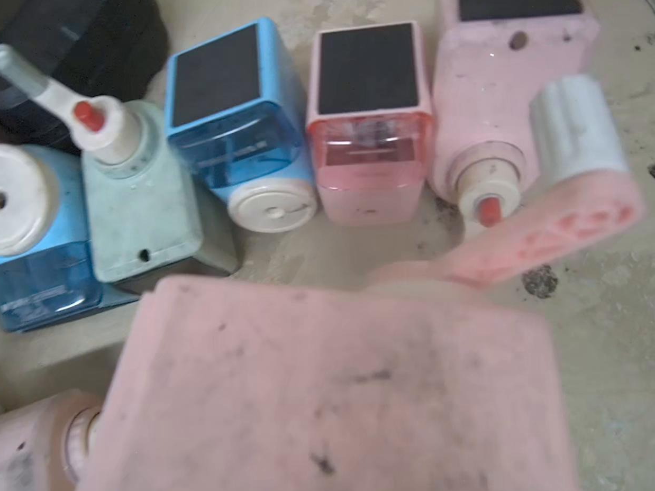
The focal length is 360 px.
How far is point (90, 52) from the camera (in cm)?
22.3
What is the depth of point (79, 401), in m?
0.175
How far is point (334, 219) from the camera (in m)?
0.206
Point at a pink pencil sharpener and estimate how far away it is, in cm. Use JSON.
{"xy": [369, 99], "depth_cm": 14.9}
